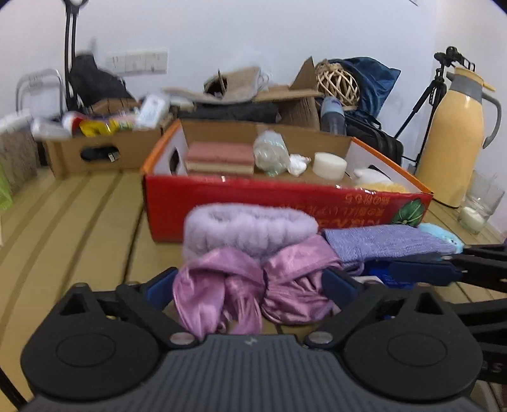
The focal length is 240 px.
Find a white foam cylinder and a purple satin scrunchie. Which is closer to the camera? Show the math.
White foam cylinder: at (330, 166), depth ≈ 37.8 cm
Purple satin scrunchie: at (219, 288), depth ≈ 11.3 cm
Compare the depths: 11.3 < 37.8
Answer: purple satin scrunchie
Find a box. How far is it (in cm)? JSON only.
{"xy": [171, 193], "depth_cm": 18.4}
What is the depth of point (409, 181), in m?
0.275
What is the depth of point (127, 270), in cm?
18.2
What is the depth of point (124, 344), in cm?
5.0
